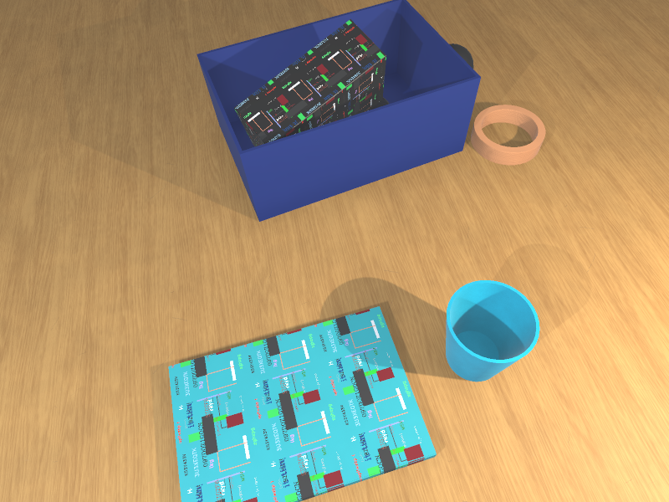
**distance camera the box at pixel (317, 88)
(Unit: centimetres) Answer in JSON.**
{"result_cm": 54.8}

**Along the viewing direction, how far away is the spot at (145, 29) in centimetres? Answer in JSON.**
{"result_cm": 86.6}

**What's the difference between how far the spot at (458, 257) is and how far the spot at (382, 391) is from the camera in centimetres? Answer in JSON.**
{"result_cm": 9.8}

